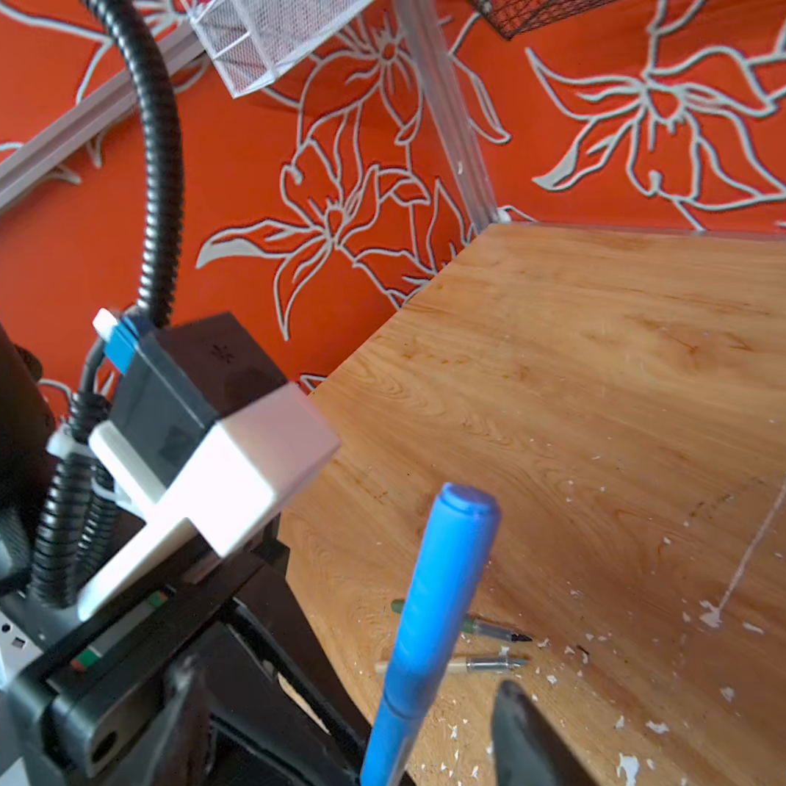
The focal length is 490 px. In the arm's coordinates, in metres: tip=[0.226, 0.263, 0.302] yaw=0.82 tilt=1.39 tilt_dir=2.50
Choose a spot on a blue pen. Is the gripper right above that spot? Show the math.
Blue pen: at (397, 718)
Going straight down, the gripper lands: below the image
Gap right in the image ~ 0.000 m
Gap up in the image ~ 0.008 m
Image right, in the arm's axes = (cos(yaw), sin(yaw)) = (cos(0.82), sin(0.82)) = (0.682, 0.731)
Image up, in the arm's axes = (-sin(yaw), cos(yaw)) = (-0.731, 0.682)
Move = gap right * image right + gap up * image up = 0.000 * (0.682, 0.731) + 0.008 * (-0.731, 0.682) = (-0.006, 0.005) m
Goal = tip + move = (0.226, 0.263) + (-0.006, 0.005) = (0.220, 0.268) m
Distance to move = sqrt((-0.006)**2 + 0.005**2) = 0.008 m
Lined up (within 0.02 m)? 0.008 < 0.02, so yes
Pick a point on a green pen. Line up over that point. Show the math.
Green pen: at (491, 629)
Going straight down, the gripper lands: below the image
Gap right in the image ~ -0.025 m
Gap up in the image ~ 0.163 m
Image right, in the arm's axes = (cos(yaw), sin(yaw)) = (cos(0.82), sin(0.82)) = (0.682, 0.731)
Image up, in the arm's axes = (-sin(yaw), cos(yaw)) = (-0.731, 0.682)
Move = gap right * image right + gap up * image up = -0.025 * (0.682, 0.731) + 0.163 * (-0.731, 0.682) = (-0.136, 0.093) m
Goal = tip + move = (0.226, 0.263) + (-0.136, 0.093) = (0.090, 0.356) m
Distance to move = sqrt((-0.136)**2 + 0.093**2) = 0.165 m
Lined up to begin with (within 0.02 m)? 0.165 >= 0.02, so no
